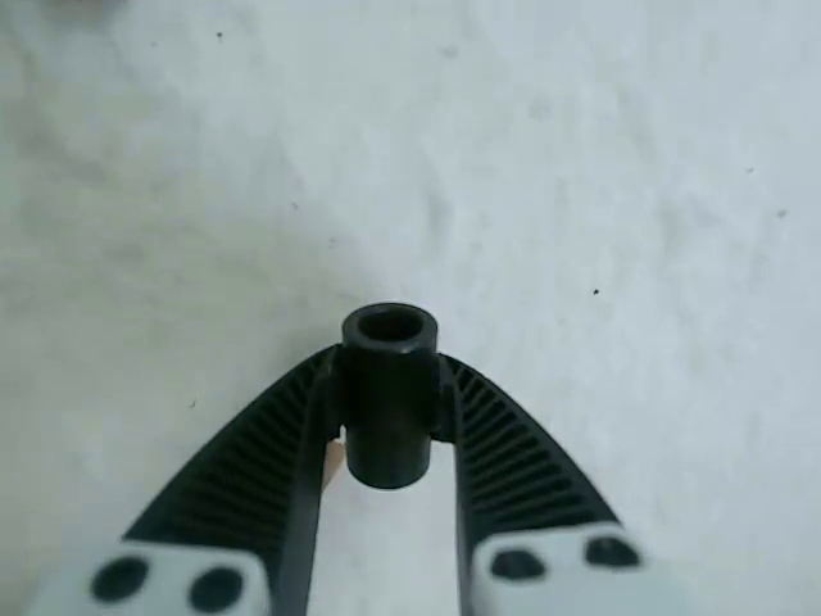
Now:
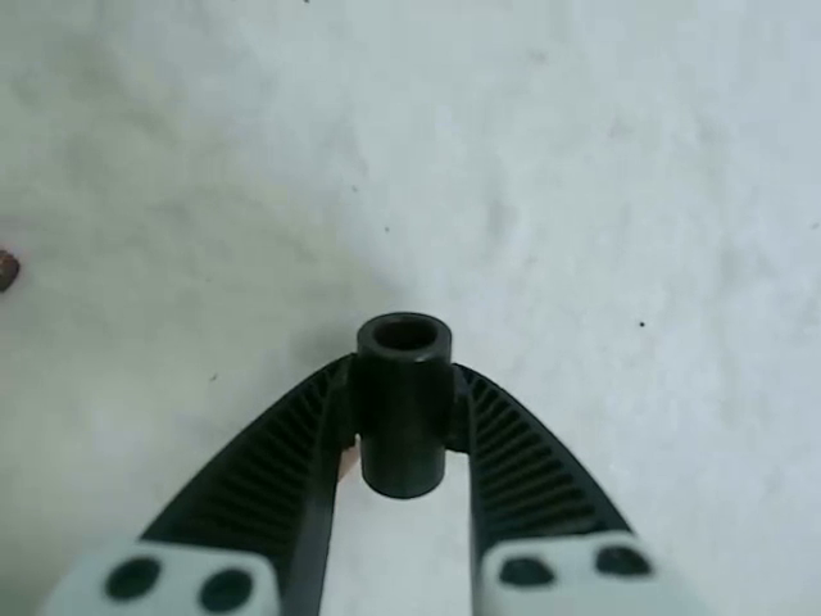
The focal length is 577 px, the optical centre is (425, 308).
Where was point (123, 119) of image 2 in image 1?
[68, 175]
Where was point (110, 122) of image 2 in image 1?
[56, 180]
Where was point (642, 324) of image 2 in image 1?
[596, 291]
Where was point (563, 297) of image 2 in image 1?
[514, 278]
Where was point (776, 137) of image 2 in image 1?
[696, 92]
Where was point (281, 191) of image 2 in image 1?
[226, 219]
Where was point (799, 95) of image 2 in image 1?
[712, 48]
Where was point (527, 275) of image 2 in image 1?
[475, 263]
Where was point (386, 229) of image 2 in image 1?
[332, 239]
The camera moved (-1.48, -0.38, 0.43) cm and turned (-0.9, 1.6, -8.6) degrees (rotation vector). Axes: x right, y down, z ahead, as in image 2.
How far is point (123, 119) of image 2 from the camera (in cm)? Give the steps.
In image 1: (68, 175)
Lens distortion: small
Corrected for the turn = (68, 175) rotated by (0.9, -1.6, 8.6) degrees = (69, 109)
Disparity in x = 69 − 123 = -54 px
Pixels from centre = 69 − 425 = -356 px
Depth = (focal length × move right − pixels from centre × move ahead) ÷ disparity = (577 × (-1.48) − (-356) × 0.43) ÷ (-54) = (-853.96 − (-153.08)) ÷ (-54) = -700.88 ÷ (-54) = 13.0 cm
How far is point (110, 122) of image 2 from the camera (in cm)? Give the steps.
In image 1: (56, 180)
Lens distortion: small
Corrected for the turn = (56, 180) rotated by (0.9, -1.6, 8.6) degrees = (56, 112)
Disparity in x = 56 − 110 = -54 px
Pixels from centre = 56 − 425 = -369 px
Depth = (focal length × move right − pixels from centre × move ahead) ÷ disparity = (577 × (-1.48) − (-369) × 0.43) ÷ (-54) = (-853.96 − (-158.67)) ÷ (-54) = -695.29 ÷ (-54) = 12.9 cm
